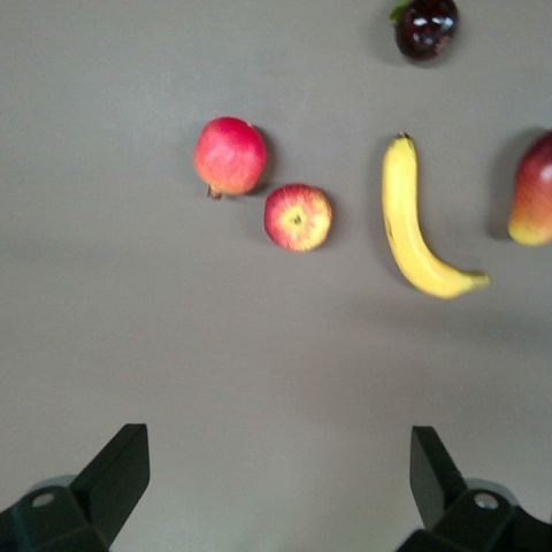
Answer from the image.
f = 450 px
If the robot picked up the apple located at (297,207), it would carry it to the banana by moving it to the right in the frame.
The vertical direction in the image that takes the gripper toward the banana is up.
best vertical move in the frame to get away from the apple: down
